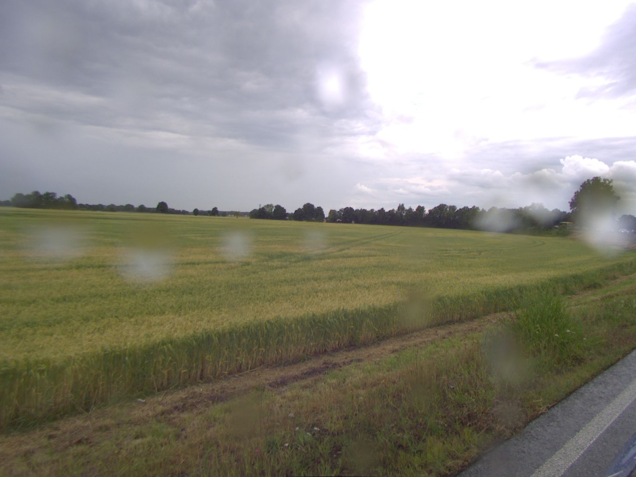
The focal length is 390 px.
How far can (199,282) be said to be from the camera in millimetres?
12692

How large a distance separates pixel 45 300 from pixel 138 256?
1190 cm

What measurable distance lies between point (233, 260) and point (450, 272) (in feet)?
34.3

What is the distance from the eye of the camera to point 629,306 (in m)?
7.44

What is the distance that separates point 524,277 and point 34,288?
16262 mm

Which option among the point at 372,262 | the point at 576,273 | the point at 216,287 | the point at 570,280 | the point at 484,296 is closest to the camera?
the point at 484,296

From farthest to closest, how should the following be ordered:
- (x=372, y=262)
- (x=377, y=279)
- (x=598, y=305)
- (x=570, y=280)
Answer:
(x=372, y=262), (x=570, y=280), (x=377, y=279), (x=598, y=305)

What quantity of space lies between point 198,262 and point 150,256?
3585 mm

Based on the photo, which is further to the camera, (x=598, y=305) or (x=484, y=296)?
(x=484, y=296)

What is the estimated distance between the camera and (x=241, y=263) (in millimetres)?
19329

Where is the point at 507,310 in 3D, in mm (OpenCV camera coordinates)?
(5547, 2022, 11350)

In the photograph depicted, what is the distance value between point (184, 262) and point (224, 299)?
30.9 ft

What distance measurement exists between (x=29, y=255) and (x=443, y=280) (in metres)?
18.4

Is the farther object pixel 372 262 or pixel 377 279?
pixel 372 262

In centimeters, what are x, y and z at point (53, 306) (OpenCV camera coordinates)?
(-548, 136, 845)

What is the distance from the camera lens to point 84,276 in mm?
13431

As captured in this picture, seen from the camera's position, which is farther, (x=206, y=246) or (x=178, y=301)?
(x=206, y=246)

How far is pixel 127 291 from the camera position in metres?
10.4

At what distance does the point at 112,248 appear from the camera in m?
25.2

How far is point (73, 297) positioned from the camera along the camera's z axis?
9.60 m

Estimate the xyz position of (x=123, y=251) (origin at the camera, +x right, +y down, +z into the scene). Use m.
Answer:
(-11.10, 0.71, 23.05)

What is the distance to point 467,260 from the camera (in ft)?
78.1

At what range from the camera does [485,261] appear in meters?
23.7
